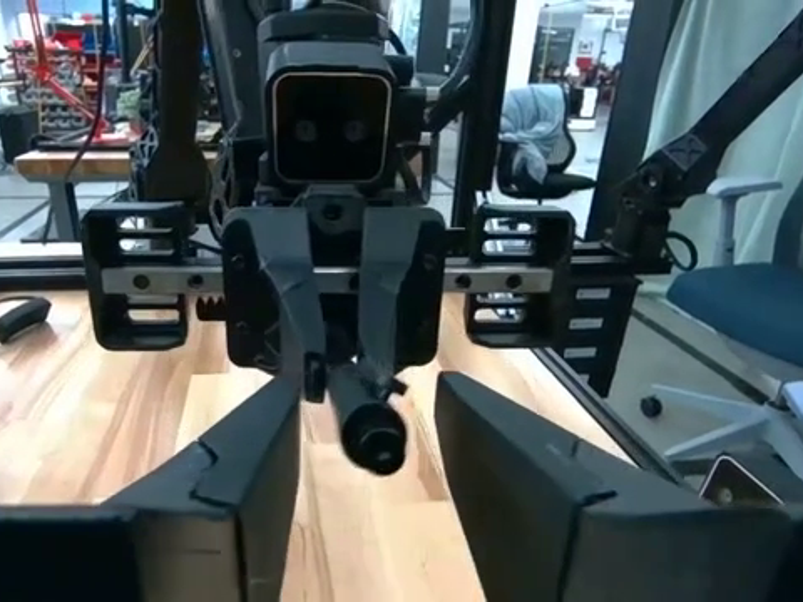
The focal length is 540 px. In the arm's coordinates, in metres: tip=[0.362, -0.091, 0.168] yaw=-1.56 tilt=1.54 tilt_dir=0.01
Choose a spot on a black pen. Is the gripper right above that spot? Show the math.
Black pen: pixel (372, 433)
Spot straight below the gripper: (375, 406)
Gap right in the image ~ -0.001 m
Gap up in the image ~ -0.005 m
Image right, in the arm's axes = (cos(yaw), sin(yaw)) = (cos(-1.56), sin(-1.56)) = (0.011, -1.000)
Image up, in the arm's axes = (-sin(yaw), cos(yaw)) = (1.000, 0.011)
Move = gap right * image right + gap up * image up = -0.001 * (0.011, -1.000) + (-0.005) * (1.000, 0.011) = (-0.005, 0.001) m
Target = tip + move = (0.362, -0.091) + (-0.005, 0.001) = (0.357, -0.090) m
Distance to move = sqrt((-0.005)**2 + 0.001**2) = 0.005 m
Lined up (within 0.02 m)? 0.005 < 0.02, so yes
